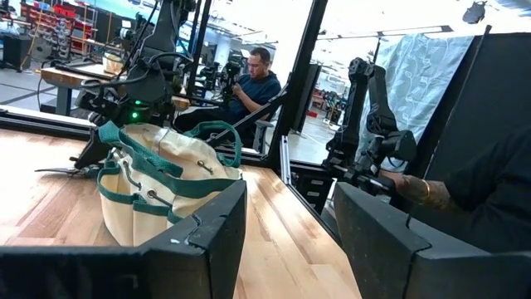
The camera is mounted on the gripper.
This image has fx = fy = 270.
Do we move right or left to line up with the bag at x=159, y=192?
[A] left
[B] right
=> [A] left
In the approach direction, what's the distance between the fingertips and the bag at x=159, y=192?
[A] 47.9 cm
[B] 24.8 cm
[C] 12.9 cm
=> [C] 12.9 cm
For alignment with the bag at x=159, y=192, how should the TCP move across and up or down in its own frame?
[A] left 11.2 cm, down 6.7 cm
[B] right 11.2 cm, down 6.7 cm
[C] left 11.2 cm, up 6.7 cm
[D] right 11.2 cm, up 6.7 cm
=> [A] left 11.2 cm, down 6.7 cm
